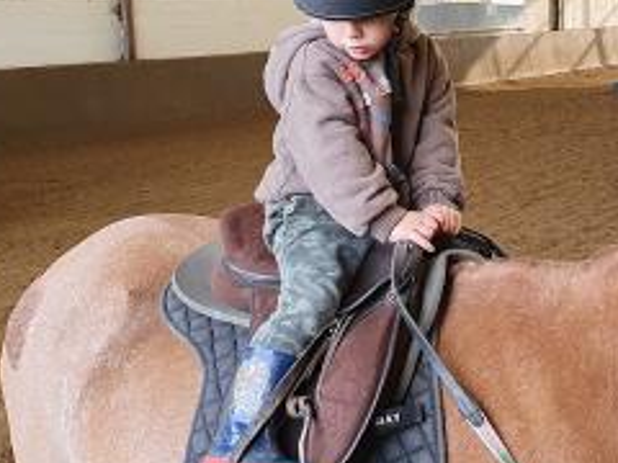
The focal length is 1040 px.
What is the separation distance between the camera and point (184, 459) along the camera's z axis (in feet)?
5.33

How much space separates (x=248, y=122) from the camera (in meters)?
12.5

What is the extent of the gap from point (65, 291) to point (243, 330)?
568mm

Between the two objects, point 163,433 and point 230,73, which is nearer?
point 163,433

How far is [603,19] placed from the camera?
21172 mm

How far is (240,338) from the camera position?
5.45 ft

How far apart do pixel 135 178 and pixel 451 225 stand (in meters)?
7.33

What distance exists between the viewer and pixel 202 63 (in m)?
12.9

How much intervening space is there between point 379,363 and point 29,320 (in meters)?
1.02

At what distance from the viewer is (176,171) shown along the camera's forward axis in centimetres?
898

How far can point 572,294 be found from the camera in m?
1.37

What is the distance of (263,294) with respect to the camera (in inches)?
64.4

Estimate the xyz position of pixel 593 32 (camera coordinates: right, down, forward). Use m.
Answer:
(5.82, -4.08, 20.61)

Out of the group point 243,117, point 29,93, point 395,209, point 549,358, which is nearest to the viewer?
point 549,358

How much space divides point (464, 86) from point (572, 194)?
9.77 metres

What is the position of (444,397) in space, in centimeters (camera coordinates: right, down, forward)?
(18, 22, 139)

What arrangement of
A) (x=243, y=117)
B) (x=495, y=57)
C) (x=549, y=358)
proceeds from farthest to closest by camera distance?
(x=495, y=57) > (x=243, y=117) > (x=549, y=358)

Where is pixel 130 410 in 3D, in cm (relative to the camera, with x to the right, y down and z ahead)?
(-29, 29, 175)

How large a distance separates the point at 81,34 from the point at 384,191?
10.6 meters

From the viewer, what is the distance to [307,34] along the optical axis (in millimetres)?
1731

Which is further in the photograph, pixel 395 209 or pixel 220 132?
pixel 220 132

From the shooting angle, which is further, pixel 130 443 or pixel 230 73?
pixel 230 73

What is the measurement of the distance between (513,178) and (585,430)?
7.06 metres
